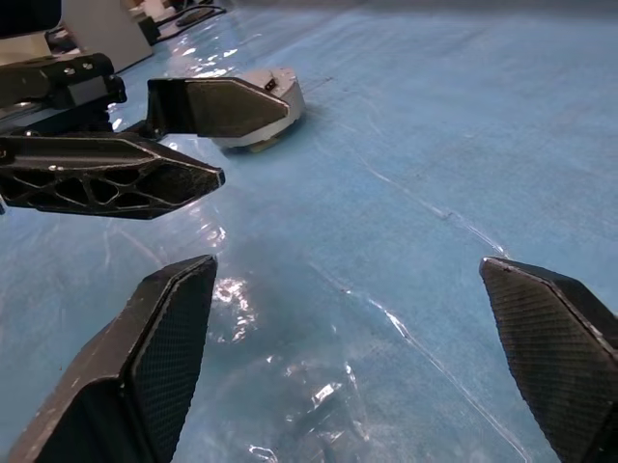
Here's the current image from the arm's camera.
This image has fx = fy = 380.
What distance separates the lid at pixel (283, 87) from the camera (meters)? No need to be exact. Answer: 0.31
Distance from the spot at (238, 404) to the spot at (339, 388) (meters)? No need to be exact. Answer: 0.04
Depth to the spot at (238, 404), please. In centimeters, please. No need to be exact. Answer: 16
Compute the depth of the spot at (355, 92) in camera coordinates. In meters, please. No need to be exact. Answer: 0.35
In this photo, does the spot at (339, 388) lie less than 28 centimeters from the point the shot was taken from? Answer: Yes.
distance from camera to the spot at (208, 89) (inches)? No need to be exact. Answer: 7
